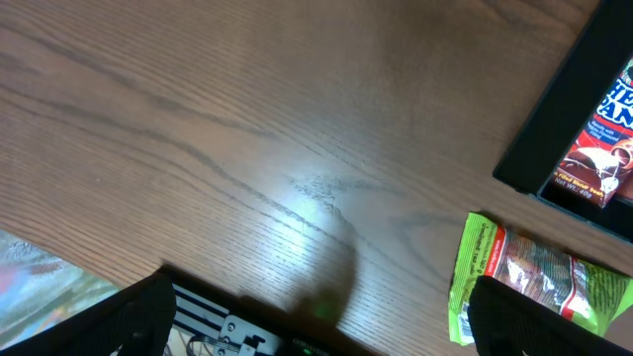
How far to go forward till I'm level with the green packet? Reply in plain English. 146 millimetres from the fingertips.
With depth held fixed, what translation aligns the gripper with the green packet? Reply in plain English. 243 millimetres right and 148 millimetres down.
